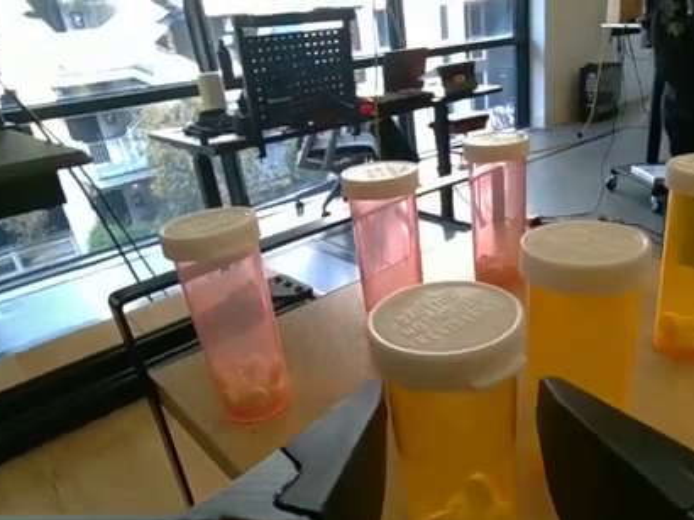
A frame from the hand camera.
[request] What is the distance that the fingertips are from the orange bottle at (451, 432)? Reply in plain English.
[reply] Straight-line range from the fingertips to the orange bottle at (451, 432): 0.7 inches.
